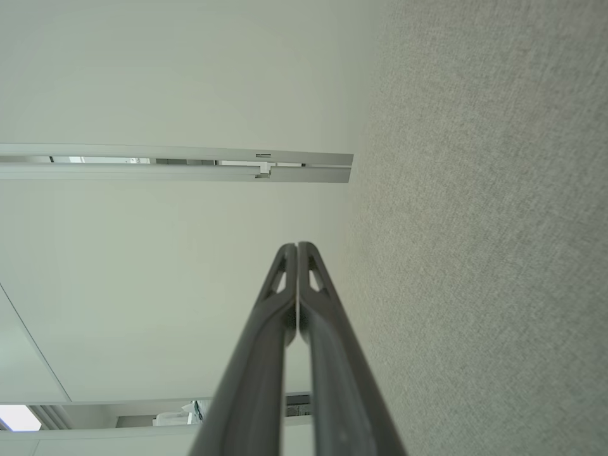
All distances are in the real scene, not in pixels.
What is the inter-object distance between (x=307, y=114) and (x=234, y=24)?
0.757ft

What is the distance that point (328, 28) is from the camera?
0.619 meters

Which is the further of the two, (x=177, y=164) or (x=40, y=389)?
(x=40, y=389)

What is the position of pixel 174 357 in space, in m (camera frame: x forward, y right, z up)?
(1.117, -0.473, -0.475)

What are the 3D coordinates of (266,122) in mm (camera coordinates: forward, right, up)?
(707, -85, 240)

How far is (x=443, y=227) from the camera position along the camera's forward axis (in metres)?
0.218

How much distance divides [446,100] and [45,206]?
919 mm

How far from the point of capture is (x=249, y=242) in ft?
2.907

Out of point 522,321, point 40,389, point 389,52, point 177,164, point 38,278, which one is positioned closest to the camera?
point 522,321

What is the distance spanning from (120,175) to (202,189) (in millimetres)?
194

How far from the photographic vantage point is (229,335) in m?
1.087

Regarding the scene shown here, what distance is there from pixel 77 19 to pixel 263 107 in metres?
0.390

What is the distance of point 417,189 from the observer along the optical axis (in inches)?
9.78

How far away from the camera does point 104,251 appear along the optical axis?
32.97 inches

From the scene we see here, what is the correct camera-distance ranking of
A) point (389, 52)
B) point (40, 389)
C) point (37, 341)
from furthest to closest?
point (40, 389)
point (37, 341)
point (389, 52)

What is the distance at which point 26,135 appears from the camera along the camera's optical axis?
65.3 cm

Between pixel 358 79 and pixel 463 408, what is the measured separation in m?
0.647

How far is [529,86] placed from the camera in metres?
0.154

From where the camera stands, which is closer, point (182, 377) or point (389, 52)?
point (389, 52)

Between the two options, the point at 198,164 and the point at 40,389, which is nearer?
the point at 198,164

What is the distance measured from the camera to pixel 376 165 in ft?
1.092

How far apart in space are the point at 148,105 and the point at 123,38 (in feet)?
0.425

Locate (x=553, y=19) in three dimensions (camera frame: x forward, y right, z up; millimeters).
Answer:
(141, 113, 94)
